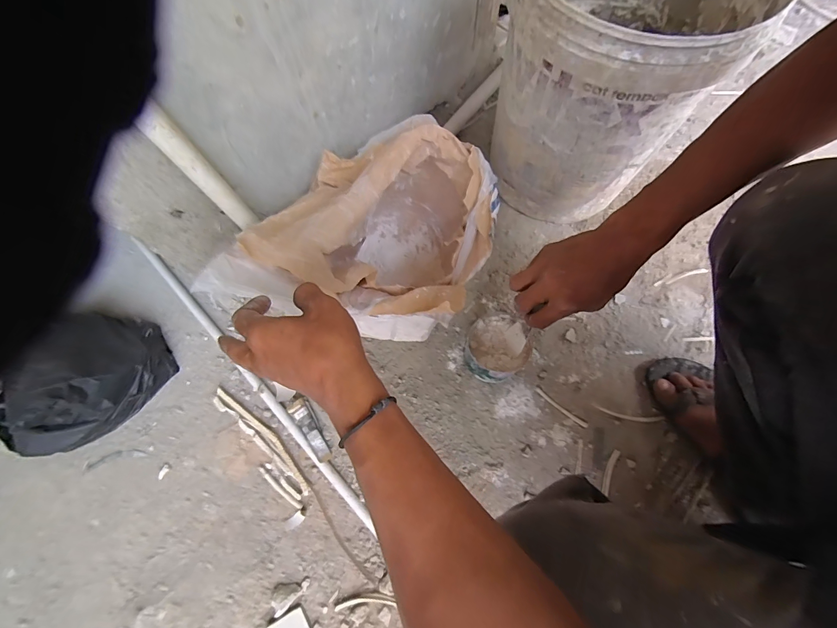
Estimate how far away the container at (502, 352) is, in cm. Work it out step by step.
Edges: (496, 312), (496, 383)
Actual span ≈ 11.8 cm
Span in the image = 383 - 312 = 71 px
Focal length ≈ 360 px
Distance = focal length * actual span / span in the image = 360 * 11.8 / 71 = 59.8 cm
